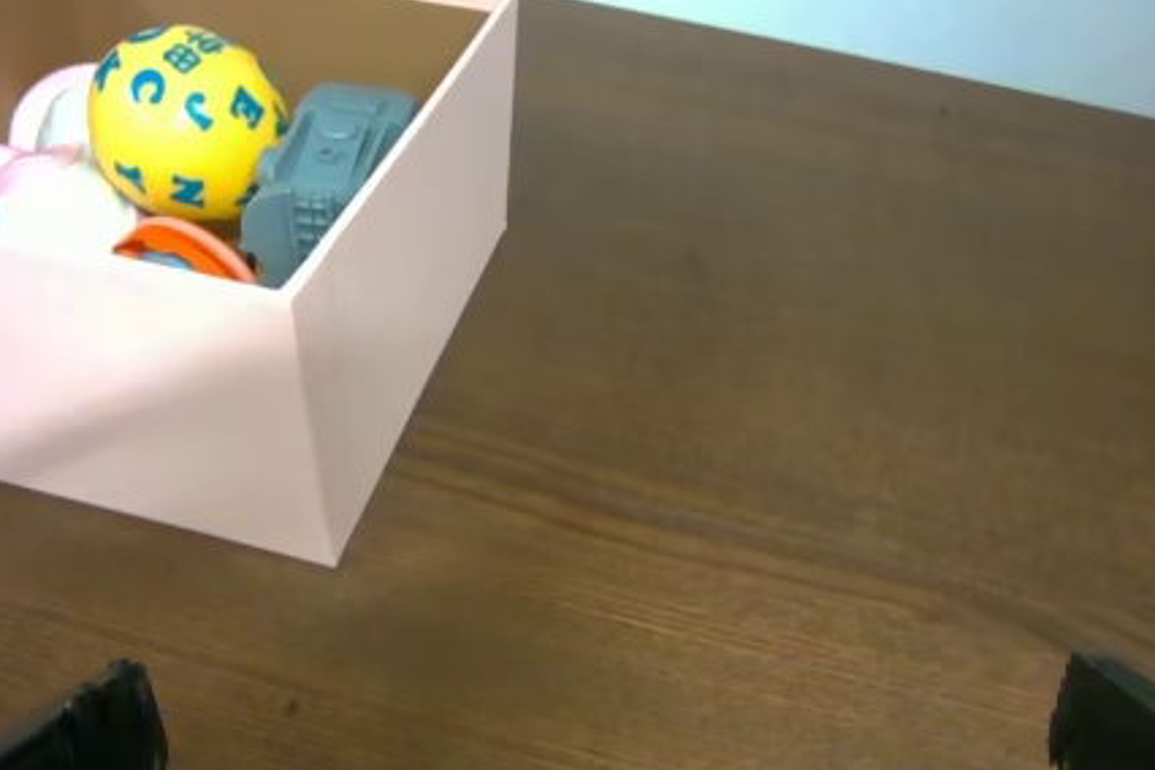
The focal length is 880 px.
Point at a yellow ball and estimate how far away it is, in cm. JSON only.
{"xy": [188, 107], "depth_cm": 28.3}
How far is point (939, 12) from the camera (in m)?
0.548
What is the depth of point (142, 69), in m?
0.281
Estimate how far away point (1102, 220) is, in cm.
46.0
